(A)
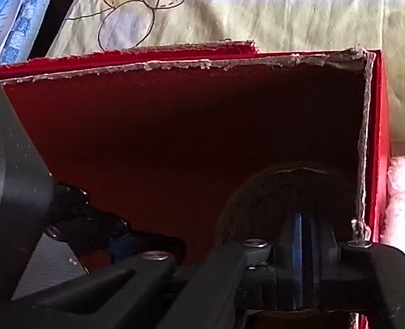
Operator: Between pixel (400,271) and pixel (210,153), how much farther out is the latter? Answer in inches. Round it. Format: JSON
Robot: {"result_in": 7}
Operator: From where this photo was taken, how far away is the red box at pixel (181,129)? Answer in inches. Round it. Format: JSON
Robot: {"result_in": 9}
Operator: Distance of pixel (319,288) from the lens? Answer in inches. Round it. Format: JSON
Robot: {"result_in": 4}
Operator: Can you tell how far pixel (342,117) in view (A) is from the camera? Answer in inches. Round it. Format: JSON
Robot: {"result_in": 7}
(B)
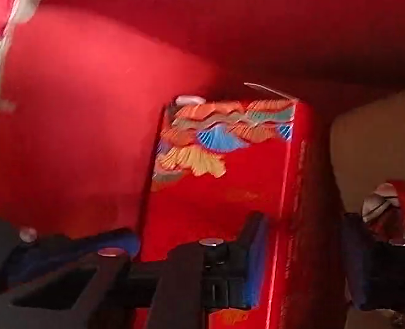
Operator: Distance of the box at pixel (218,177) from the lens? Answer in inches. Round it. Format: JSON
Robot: {"result_in": 7}
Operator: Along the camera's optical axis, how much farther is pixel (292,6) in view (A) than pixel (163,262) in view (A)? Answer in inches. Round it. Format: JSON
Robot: {"result_in": 9}
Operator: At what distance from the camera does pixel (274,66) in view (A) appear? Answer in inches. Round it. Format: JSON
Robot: {"result_in": 7}
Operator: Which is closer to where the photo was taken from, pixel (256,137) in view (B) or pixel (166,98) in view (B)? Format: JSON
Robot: {"result": "pixel (256,137) in view (B)"}
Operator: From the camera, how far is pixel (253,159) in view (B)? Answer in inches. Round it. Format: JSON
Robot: {"result_in": 7}
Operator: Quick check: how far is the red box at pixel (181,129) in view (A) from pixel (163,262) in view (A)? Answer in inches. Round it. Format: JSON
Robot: {"result_in": 6}
